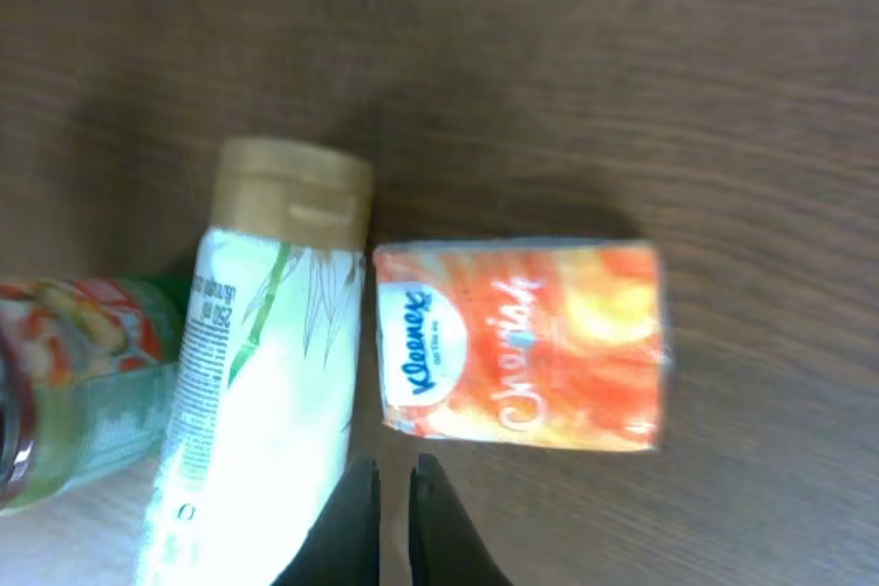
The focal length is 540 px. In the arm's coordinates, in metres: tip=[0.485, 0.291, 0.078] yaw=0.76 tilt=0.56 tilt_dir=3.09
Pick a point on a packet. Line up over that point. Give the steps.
Packet: pixel (522, 348)
Where the gripper would land: (464, 414)
Offset right in the image ≈ 0.014 m
Offset up in the image ≈ 0.018 m
Image right, in the arm's axes = (cos(yaw), sin(yaw)) = (cos(0.76), sin(0.76)) = (0.725, 0.689)
Image up, in the arm's axes = (-sin(yaw), cos(yaw)) = (-0.689, 0.725)
Move = offset right × image right + offset up × image up = 0.014 × (0.725, 0.689) + 0.018 × (-0.689, 0.725) = (-0.002, 0.023) m
New position = tip + move = (0.485, 0.291) + (-0.002, 0.023) = (0.483, 0.314) m
Distance to move = √((-0.002)² + 0.023²) = 0.023 m
Already lined up (within 0.02 m)? 0.023 ≥ 0.02, so no
